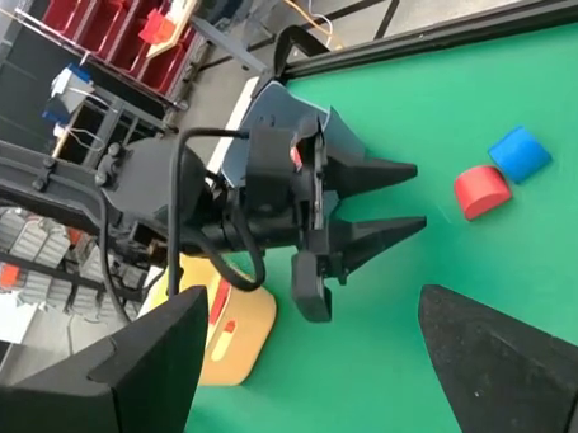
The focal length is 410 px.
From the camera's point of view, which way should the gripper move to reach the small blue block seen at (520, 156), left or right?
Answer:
Right.
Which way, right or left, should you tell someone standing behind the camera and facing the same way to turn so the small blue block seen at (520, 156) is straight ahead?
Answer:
Right.
